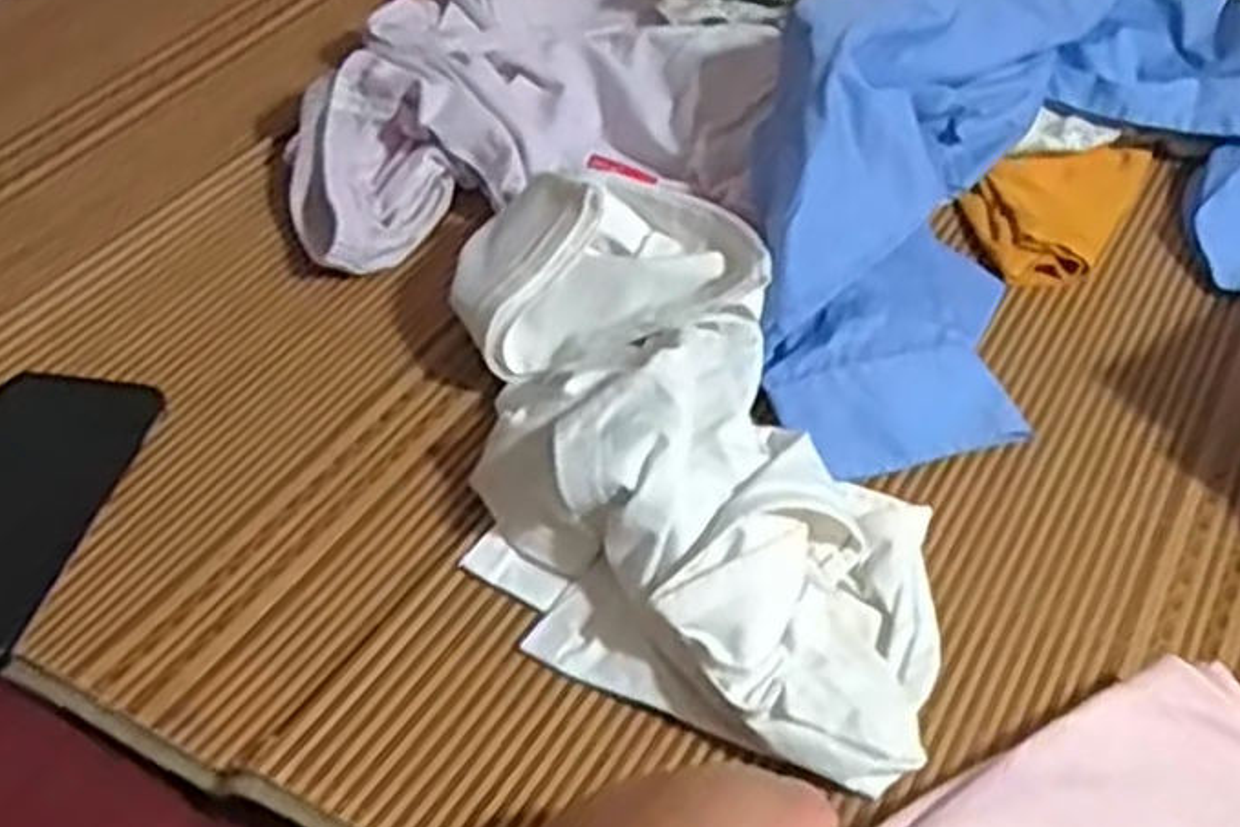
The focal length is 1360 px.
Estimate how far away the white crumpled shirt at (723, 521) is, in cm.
58.9
